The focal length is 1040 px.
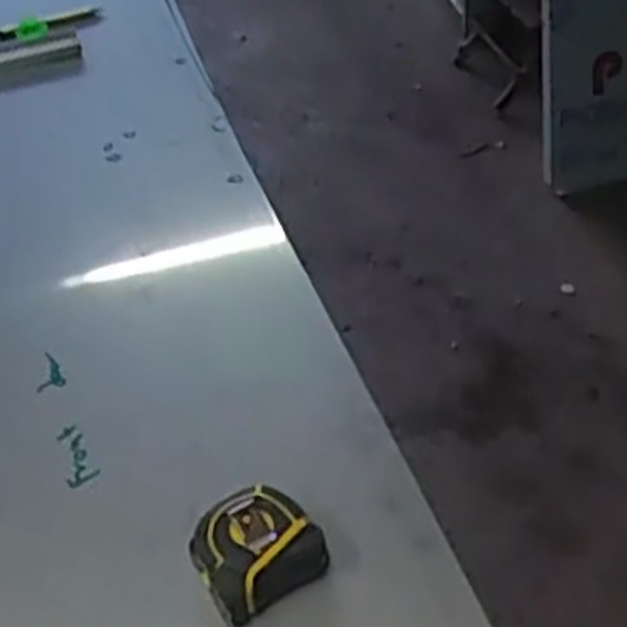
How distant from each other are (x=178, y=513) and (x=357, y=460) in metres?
0.126

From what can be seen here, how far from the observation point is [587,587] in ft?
4.959

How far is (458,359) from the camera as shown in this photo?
5.972 ft

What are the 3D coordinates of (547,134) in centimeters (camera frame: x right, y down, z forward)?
(50.5, -38.5, 223.4)

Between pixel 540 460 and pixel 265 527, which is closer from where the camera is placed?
pixel 265 527

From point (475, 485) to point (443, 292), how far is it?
0.426m

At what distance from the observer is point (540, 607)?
4.899 feet

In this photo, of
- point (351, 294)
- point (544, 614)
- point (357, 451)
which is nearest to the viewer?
point (357, 451)

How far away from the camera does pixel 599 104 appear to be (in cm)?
215.5

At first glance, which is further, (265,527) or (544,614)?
(544,614)

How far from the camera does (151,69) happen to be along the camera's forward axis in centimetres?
109.4

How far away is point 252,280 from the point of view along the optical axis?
79.4 centimetres

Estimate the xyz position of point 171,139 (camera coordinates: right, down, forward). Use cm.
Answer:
(-13.7, -16.8, 99.9)

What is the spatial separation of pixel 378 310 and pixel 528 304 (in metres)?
0.291

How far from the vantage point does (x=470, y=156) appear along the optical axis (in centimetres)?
225.7

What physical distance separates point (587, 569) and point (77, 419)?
1008mm

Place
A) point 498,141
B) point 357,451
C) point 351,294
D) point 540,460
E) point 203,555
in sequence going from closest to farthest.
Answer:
point 203,555 < point 357,451 < point 540,460 < point 351,294 < point 498,141

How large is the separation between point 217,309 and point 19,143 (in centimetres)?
36.3

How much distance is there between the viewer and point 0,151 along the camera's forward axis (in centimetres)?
101.7

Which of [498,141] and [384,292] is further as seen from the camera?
[498,141]

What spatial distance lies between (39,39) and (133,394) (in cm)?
55.5

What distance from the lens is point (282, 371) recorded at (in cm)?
74.9

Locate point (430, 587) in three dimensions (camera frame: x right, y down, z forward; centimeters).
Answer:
(7.1, 16.7, 65.0)
